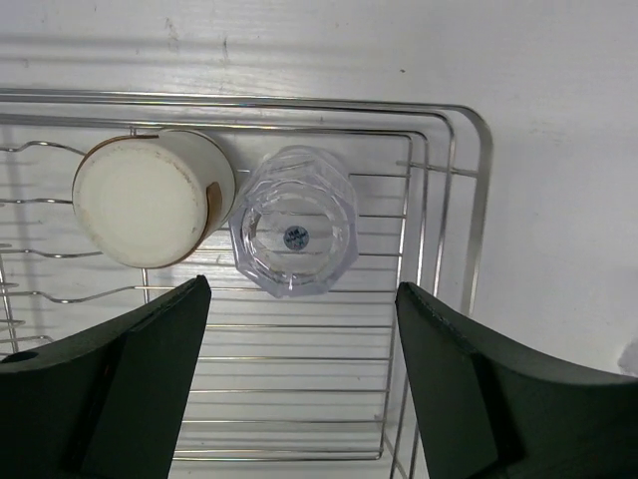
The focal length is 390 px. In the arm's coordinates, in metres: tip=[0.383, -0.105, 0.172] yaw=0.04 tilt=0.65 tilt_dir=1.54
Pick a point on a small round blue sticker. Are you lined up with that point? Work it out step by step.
Small round blue sticker: pixel (295, 237)
Where the gripper would land if lowered straight down: (301, 253)
Gap right in the image ≈ -0.003 m
Gap up in the image ≈ 0.008 m
Image right, in the arm's axes = (cos(yaw), sin(yaw)) = (cos(0.04), sin(0.04)) = (0.999, 0.040)
Image up, in the arm's axes = (-sin(yaw), cos(yaw)) = (-0.040, 0.999)
Move = gap right · image right + gap up · image up = -0.003 · (0.999, 0.040) + 0.008 · (-0.040, 0.999) = (-0.003, 0.008) m
Goal = tip + move = (0.383, -0.105) + (-0.003, 0.008) = (0.380, -0.097) m
Length of the move = √((-0.003)² + 0.008²) = 0.009 m
Lined up (within 0.02 m)? 0.009 < 0.02, so yes
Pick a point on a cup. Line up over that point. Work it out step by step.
Cup: pixel (152, 194)
Where the gripper would land if lowered straight down: (301, 253)
Gap right in the image ≈ -0.073 m
Gap up in the image ≈ 0.030 m
Image right, in the arm's axes = (cos(yaw), sin(yaw)) = (cos(0.04), sin(0.04)) = (0.999, 0.040)
Image up, in the arm's axes = (-sin(yaw), cos(yaw)) = (-0.040, 0.999)
Move = gap right · image right + gap up · image up = -0.073 · (0.999, 0.040) + 0.030 · (-0.040, 0.999) = (-0.074, 0.027) m
Goal = tip + move = (0.383, -0.105) + (-0.074, 0.027) = (0.309, -0.078) m
Length of the move = √((-0.074)² + 0.027²) = 0.079 m
Already lined up (within 0.02 m)? 0.079 ≥ 0.02, so no
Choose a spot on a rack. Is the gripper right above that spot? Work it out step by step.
Rack: pixel (300, 381)
Where the gripper would land if lowered straight down: (301, 253)
Gap right in the image ≈ -0.001 m
Gap up in the image ≈ -0.151 m
Image right, in the arm's axes = (cos(yaw), sin(yaw)) = (cos(0.04), sin(0.04)) = (0.999, 0.040)
Image up, in the arm's axes = (-sin(yaw), cos(yaw)) = (-0.040, 0.999)
Move = gap right · image right + gap up · image up = -0.001 · (0.999, 0.040) + (-0.151) · (-0.040, 0.999) = (0.005, -0.151) m
Goal = tip + move = (0.383, -0.105) + (0.005, -0.151) = (0.388, -0.256) m
Length of the move = √(0.005² + (-0.151)²) = 0.151 m
Lined up (within 0.02 m)? 0.151 ≥ 0.02, so no
